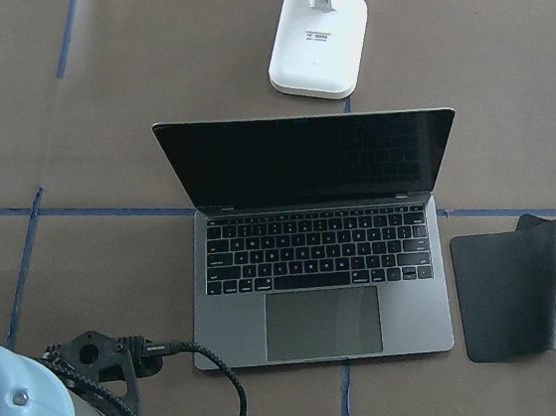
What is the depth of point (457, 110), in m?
0.97
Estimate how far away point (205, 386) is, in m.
0.82
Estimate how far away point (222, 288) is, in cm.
85.2
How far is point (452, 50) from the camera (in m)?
0.99
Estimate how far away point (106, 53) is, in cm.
97.7
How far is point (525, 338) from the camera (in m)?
0.83
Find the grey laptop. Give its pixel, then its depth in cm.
(342, 214), 88.9 cm
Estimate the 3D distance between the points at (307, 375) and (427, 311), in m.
0.16
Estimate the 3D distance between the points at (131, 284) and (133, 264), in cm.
2.7
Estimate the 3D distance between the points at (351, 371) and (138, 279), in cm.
28.9
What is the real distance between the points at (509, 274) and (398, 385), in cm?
19.8
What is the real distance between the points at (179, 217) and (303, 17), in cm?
34.0
